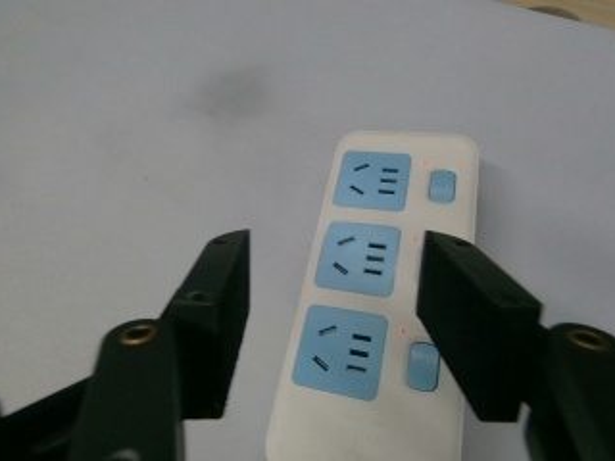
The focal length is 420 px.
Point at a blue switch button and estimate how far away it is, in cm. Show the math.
Position in the image: (421, 362)
Edges: (423, 342), (423, 390)
Span in pixels = 390 - 342 = 48 px
Physical span ≈ 1.8 cm
Depth = focal length × physical span / span in pixels = 420 × 1.8 / 48 = 15.8 cm
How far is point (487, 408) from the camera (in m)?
0.074
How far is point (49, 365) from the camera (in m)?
0.228
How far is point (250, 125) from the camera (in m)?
0.279
